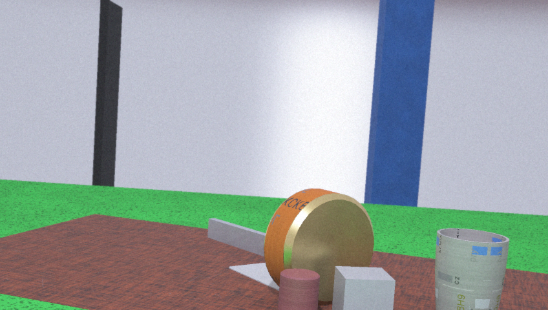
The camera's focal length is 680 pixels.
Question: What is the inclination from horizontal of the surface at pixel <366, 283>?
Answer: 90°.

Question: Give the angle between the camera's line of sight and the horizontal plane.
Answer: 5°.

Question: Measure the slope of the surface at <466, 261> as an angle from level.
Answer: 88°.

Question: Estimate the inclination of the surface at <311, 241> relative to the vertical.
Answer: 0°.

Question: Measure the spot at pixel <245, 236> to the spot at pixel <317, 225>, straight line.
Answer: 8 in.

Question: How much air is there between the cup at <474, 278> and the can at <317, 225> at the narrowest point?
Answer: 3 in.

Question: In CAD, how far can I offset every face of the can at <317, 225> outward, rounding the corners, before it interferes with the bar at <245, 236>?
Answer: 4 in.

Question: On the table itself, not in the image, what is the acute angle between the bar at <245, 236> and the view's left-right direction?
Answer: 49°.

